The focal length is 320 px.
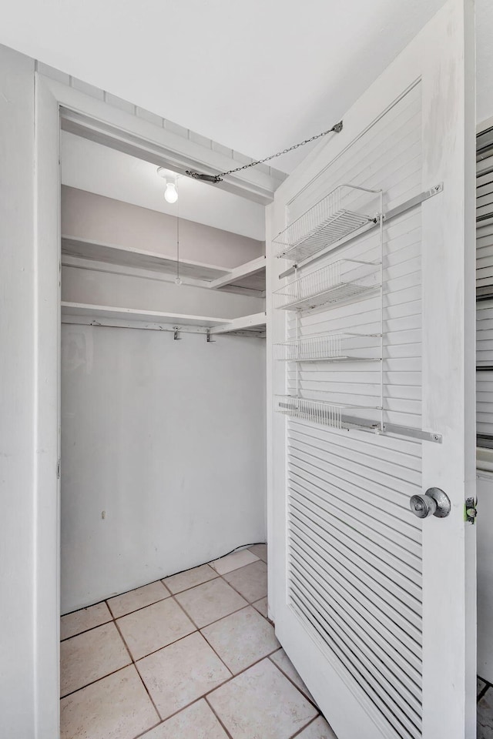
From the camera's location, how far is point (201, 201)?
2004 millimetres

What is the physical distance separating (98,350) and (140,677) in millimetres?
1600

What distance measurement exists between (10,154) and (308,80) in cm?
103

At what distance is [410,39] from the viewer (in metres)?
0.98

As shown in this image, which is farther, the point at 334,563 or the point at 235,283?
the point at 235,283

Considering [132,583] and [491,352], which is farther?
[132,583]

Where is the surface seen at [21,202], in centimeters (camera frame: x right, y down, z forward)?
(-75, -55, 108)

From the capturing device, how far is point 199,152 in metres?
1.45

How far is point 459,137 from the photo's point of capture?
73cm

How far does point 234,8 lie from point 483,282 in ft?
3.97

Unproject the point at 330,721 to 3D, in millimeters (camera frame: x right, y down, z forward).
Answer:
(304, 1284, 1184)

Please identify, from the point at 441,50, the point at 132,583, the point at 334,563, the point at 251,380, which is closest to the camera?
the point at 441,50

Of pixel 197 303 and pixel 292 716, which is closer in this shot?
pixel 292 716

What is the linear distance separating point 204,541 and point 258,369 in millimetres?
1308

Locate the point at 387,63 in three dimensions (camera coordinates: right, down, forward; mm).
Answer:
(457, -990, 1051)

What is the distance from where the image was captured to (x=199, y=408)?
2.29m

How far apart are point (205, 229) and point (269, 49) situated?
1373mm

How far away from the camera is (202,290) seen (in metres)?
2.34

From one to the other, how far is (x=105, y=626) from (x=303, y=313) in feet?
6.30

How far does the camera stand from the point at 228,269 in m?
2.07

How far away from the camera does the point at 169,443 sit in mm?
2162

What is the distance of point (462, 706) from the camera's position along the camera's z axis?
0.71 metres

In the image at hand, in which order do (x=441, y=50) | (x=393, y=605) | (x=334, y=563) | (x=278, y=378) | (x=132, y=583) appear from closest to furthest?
1. (x=441, y=50)
2. (x=393, y=605)
3. (x=334, y=563)
4. (x=278, y=378)
5. (x=132, y=583)
